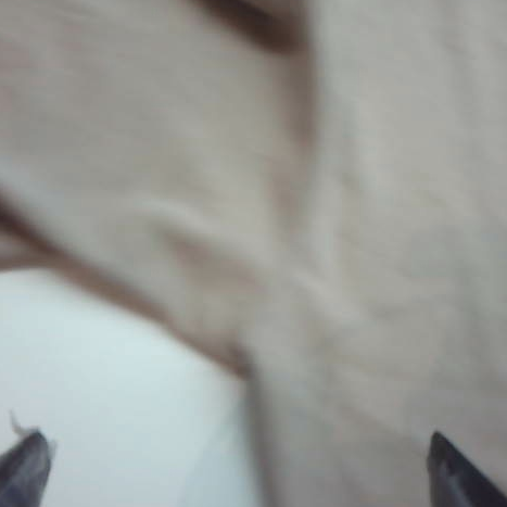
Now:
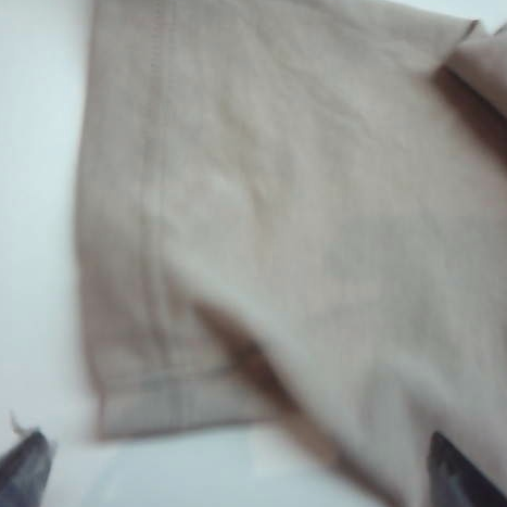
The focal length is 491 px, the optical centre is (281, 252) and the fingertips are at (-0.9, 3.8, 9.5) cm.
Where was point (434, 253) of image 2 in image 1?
[195, 127]
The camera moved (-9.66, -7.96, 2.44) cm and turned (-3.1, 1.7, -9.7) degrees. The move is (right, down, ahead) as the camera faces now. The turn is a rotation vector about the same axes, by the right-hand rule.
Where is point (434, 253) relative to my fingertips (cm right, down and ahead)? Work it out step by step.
Same point in image 1: (195, 127)
Lens distortion: small
Without the rotation = (195, 127) rotated by (3.1, -1.7, 9.7) degrees = (204, 83)
Disparity in x = 204 - 434 = -230 px
Pixels from centre = 204 - 281 = -77 px
Depth = (focal length · move right - pixels from centre · move ahead) / disparity = (491 · (-9.66) - (-77) · 2.44) / (-230) = (-4743.06 - (-187.88)) / (-230) = -4555.18 / (-230) = 19.8 cm
Right of the camera = (x - centre x) · depth / focal length = (434 - 281) · 19.8 / 491 = 6.2 cm
Down from the camera = (y - centre y) · depth / focal length = (253 - 252) · 19.8 / 491 = 0.0 cm
Offset = (right, down, depth) - fingertips = (6.2, 0.0, 19.8) - (-0.9, 3.8, 9.5) = (7.1, -3.8, 10.3) cm
Between the fingers? no
